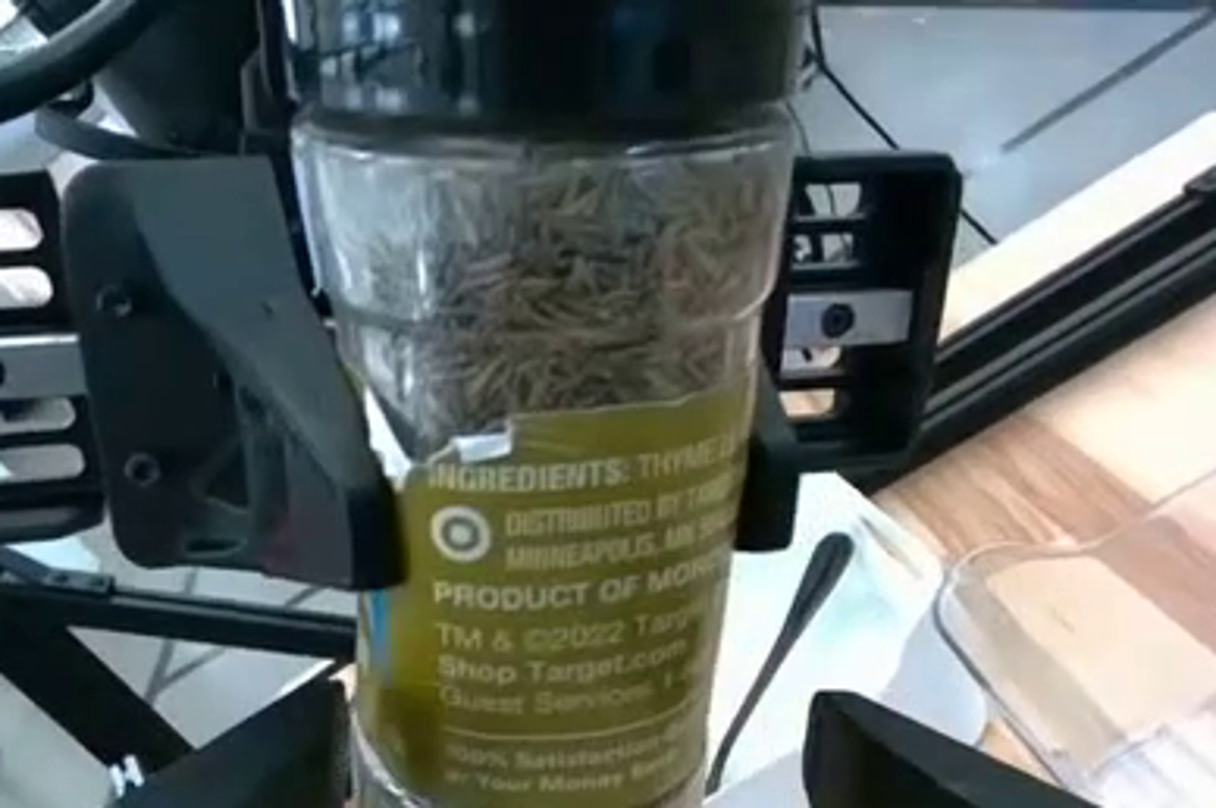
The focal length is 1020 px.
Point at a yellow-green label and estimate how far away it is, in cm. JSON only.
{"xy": [537, 646], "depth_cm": 9.6}
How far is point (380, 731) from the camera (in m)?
0.111
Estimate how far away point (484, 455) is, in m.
0.088
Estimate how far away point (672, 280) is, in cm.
8.2
